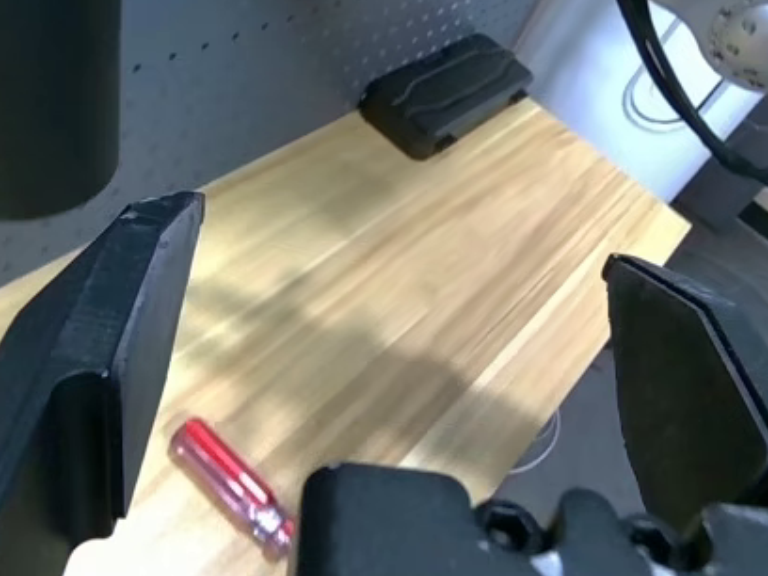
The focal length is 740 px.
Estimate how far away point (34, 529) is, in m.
0.074
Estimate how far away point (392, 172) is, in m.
0.644
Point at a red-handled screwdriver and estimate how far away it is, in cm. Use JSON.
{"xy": [198, 447], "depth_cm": 40.9}
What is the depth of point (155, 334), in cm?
9.9
